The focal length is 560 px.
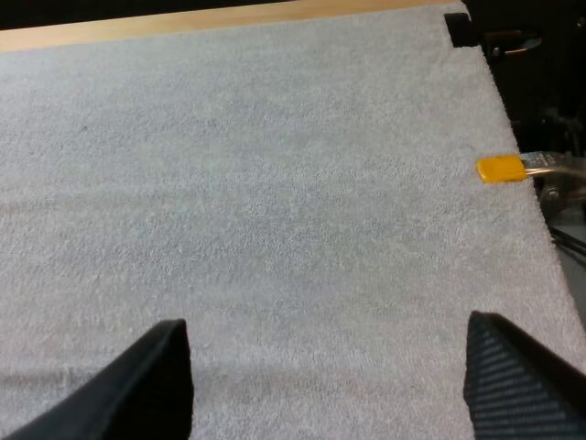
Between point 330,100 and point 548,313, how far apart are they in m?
0.283

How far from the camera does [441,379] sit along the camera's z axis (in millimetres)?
338

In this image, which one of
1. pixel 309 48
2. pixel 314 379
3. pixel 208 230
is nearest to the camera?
pixel 314 379

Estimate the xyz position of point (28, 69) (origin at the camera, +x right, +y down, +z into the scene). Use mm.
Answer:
(-306, -181, 637)

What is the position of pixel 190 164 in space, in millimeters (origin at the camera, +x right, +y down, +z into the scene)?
(-97, -57, 498)

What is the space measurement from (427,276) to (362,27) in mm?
345

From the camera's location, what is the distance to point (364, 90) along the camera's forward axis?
0.542 m

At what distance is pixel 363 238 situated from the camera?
16.47 inches

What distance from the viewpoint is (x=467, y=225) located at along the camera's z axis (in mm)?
416

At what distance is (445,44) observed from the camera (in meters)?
0.580

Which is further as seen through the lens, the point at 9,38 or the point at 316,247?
the point at 9,38

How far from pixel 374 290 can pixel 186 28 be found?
427 millimetres

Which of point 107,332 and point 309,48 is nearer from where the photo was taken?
point 107,332

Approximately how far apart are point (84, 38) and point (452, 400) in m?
0.580

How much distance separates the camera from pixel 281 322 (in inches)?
14.87

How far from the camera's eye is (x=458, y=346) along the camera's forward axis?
1.151 ft

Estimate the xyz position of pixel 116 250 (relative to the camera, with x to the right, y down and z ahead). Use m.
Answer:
(-0.144, 0.017, 0.440)

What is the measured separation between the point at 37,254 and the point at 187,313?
5.83 inches

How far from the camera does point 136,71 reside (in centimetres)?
60.8

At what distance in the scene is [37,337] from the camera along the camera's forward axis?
39.5 centimetres

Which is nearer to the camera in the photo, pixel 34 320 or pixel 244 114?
pixel 34 320

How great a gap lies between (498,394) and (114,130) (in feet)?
1.662

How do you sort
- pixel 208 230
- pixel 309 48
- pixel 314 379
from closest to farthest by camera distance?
pixel 314 379
pixel 208 230
pixel 309 48
